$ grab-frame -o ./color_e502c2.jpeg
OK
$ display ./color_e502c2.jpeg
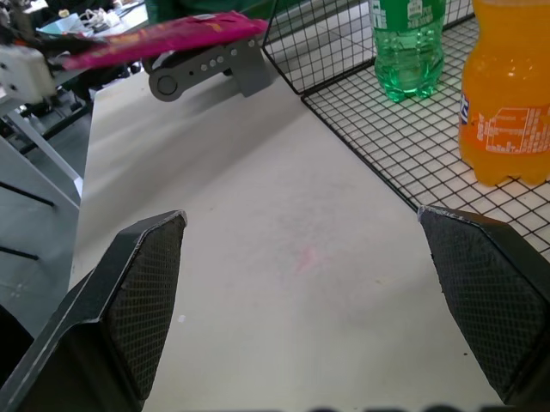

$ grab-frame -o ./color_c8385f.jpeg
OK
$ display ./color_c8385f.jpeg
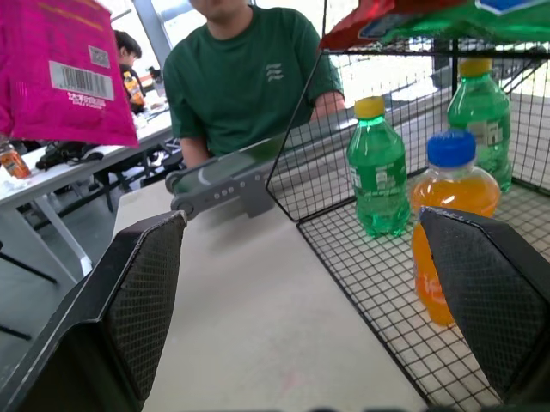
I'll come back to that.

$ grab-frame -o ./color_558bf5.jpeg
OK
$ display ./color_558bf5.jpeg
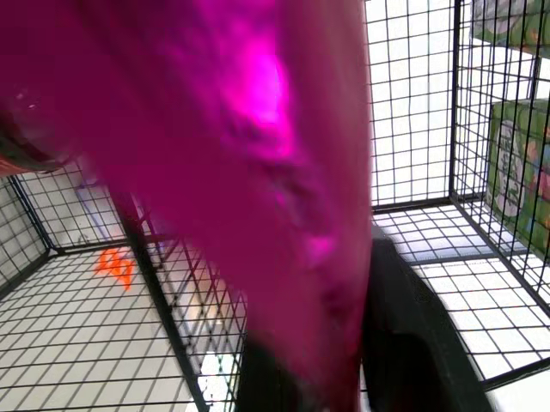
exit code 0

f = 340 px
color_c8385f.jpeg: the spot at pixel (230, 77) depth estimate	83.6 cm
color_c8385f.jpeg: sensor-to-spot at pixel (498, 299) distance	6.8 cm
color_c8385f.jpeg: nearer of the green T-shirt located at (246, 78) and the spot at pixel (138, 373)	The spot at pixel (138, 373)
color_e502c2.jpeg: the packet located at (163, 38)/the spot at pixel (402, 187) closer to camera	The spot at pixel (402, 187)
